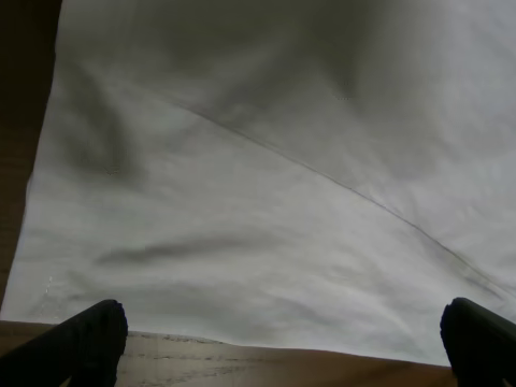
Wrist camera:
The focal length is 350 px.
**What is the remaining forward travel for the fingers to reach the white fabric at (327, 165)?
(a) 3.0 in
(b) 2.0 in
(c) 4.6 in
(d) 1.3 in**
a

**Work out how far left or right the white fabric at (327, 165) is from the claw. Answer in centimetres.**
right: 2.0 cm

